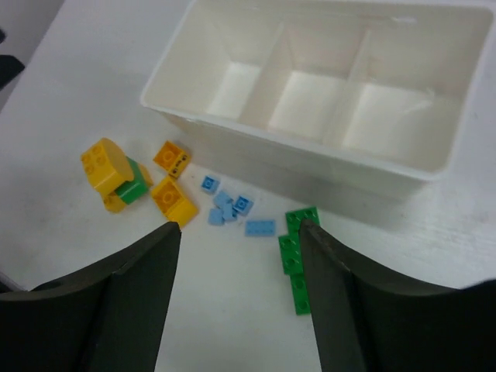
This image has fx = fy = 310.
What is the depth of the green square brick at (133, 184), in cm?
36.0
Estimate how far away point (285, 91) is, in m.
0.35
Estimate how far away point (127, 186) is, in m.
0.35
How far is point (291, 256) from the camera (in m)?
0.26
